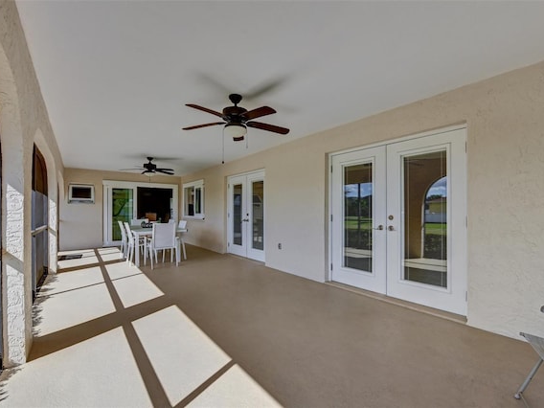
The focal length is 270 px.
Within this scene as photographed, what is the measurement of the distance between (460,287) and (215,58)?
10.8 feet

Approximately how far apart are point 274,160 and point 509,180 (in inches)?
141

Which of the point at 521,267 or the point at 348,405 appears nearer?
the point at 348,405

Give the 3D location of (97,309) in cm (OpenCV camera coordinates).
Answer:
(-199, 121, 312)

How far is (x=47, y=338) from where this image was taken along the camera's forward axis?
96.1 inches

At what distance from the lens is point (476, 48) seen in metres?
2.04

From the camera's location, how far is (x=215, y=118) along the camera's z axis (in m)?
3.66

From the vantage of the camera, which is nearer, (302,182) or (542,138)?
(542,138)

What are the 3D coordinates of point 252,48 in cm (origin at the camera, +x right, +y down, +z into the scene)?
(-15, -120, 207)

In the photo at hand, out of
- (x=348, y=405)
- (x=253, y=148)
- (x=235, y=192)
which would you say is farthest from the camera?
(x=235, y=192)

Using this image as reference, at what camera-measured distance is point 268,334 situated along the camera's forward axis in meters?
2.50

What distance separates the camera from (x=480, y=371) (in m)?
1.91

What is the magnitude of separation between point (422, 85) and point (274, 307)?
2.90 metres

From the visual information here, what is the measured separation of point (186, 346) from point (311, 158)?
319 cm

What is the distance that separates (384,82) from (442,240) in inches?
72.4

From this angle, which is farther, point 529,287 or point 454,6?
point 529,287

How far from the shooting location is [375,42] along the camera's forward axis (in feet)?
6.52

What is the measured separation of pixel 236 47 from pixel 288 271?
12.3ft

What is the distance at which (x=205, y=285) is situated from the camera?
159 inches

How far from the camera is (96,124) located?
400 centimetres

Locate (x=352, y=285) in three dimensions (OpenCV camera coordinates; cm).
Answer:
(119, 120, 390)

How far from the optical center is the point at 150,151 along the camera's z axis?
5730mm

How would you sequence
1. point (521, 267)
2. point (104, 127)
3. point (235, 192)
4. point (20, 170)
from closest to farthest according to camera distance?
1. point (20, 170)
2. point (521, 267)
3. point (104, 127)
4. point (235, 192)
